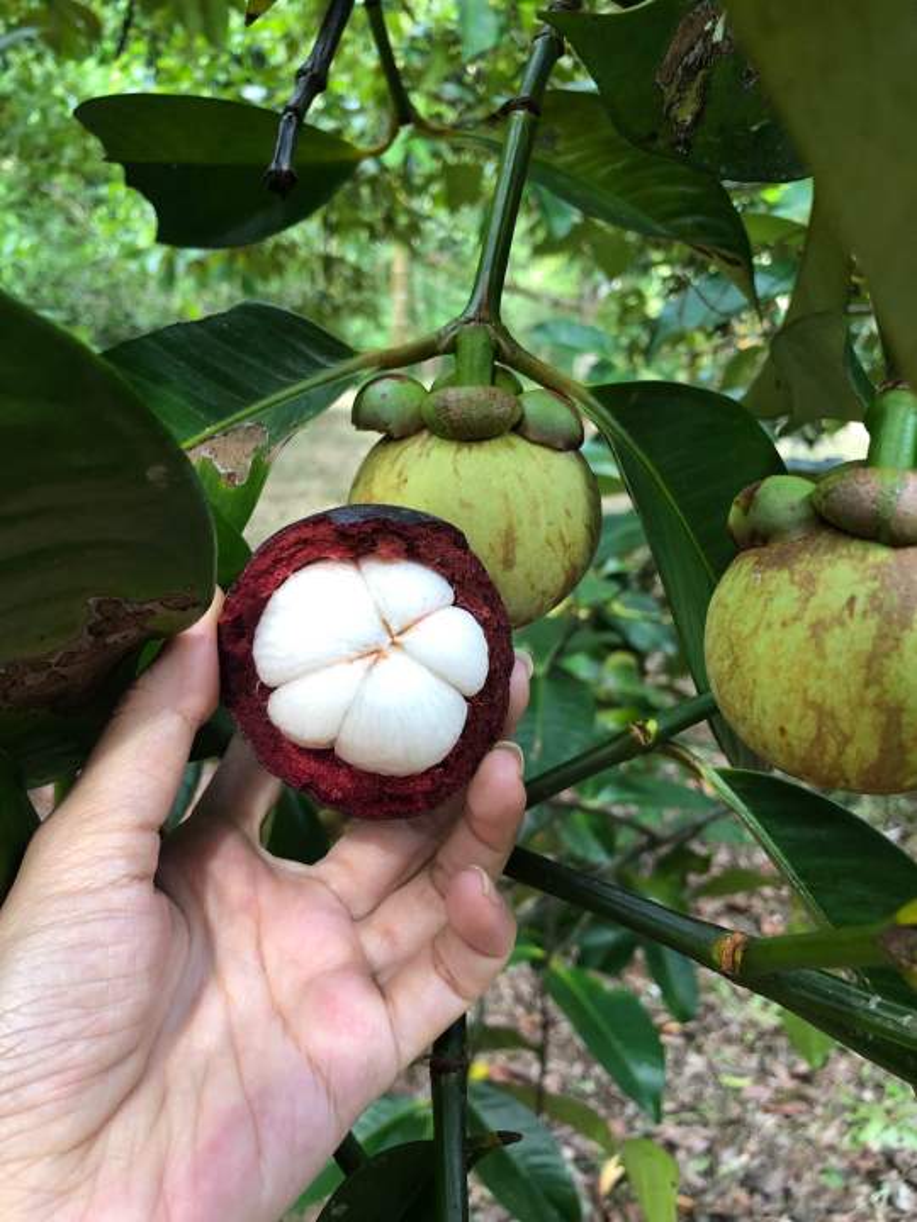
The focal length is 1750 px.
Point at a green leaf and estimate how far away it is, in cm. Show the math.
Location: (685, 487)
Edges: (668, 382), (732, 756)
Size in pixels = sqrt((732 - 668)^2 + (756 - 382)^2) = 379 px
Real size ≈ 8.9 cm
Depth = focal length * real size / size in pixels = 1750 * 8.9 / 379 = 41.1 cm
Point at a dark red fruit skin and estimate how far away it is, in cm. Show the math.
Location: (355, 545)
Edges: (348, 508), (382, 817)
Size in pixels = sqrt((382 - 348)^2 + (817 - 508)^2) = 311 px
Real size ≈ 6.7 cm
Depth = focal length * real size / size in pixels = 1750 * 6.7 / 311 = 37.7 cm
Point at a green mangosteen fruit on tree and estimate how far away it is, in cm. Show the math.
Location: (493, 479)
Edges: (384, 377), (585, 567)
Size in pixels = sqrt((585 - 384)^2 + (567 - 377)^2) = 277 px
Real size ≈ 6.2 cm
Depth = focal length * real size / size in pixels = 1750 * 6.2 / 277 = 39.2 cm
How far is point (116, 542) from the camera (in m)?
0.323
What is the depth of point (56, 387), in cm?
29.7
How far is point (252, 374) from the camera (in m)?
0.427
